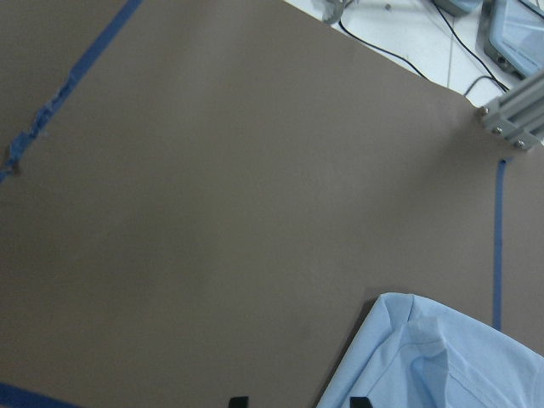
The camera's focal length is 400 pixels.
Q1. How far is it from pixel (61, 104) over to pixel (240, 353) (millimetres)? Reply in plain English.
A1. The distance from pixel (61, 104) to pixel (240, 353) is 209 mm.

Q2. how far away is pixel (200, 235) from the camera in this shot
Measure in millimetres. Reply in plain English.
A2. Pixel (200, 235) is at a depth of 276 mm.

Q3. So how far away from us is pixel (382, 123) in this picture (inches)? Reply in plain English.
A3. From where the picture was taken, pixel (382, 123) is about 15.3 in away.

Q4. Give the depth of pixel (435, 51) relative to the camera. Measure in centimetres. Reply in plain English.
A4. The range from the camera to pixel (435, 51) is 65.3 cm.

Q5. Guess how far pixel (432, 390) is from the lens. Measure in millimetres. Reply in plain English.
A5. From the lens, pixel (432, 390) is about 295 mm away.

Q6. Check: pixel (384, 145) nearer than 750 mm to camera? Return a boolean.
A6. true

